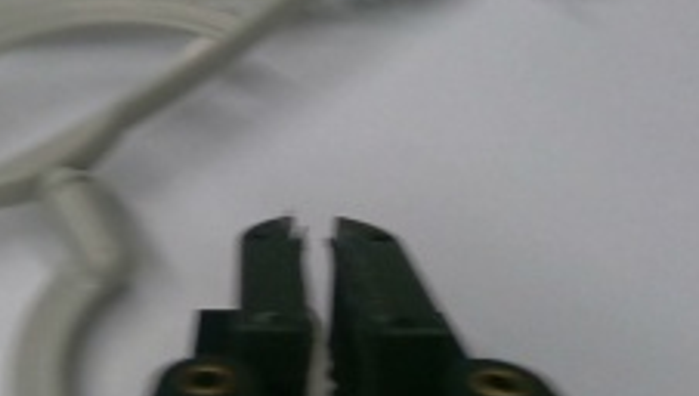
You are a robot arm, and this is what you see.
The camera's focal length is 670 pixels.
Q1. Estimate the camera's range to the surface at x=236, y=391. Report lengths in mm.
A1. Close to 66 mm.

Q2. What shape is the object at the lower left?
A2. It is a thin piece that bends and curves down toward the bottom edge.

Q3. Say the depth of the spot at x=63, y=301. Report lengths in mm.
A3. Around 143 mm.

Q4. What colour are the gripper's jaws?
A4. Black

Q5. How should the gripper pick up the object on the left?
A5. Move left over it, line the jaws up across one of its thin bars, and close gently.

